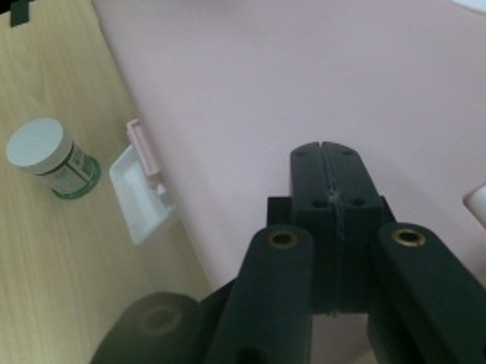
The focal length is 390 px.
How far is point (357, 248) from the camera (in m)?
0.076
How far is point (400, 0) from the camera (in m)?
0.149
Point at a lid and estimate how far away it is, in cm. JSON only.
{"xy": [40, 142], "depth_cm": 26.7}
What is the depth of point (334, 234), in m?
0.076
